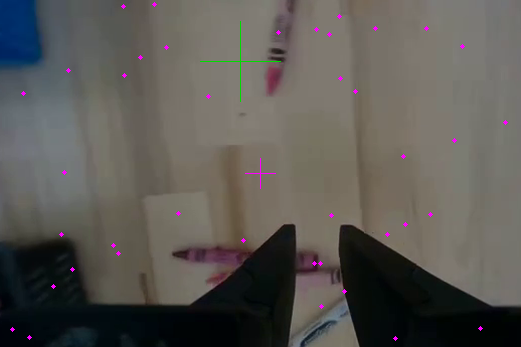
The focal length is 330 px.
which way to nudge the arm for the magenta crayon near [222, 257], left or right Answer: Easy: left.
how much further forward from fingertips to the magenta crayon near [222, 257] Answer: The magenta crayon near [222, 257] is 0.077 m ahead.
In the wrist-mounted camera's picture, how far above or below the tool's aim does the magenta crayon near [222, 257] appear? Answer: 0.057 m down relative to the gripper axis.
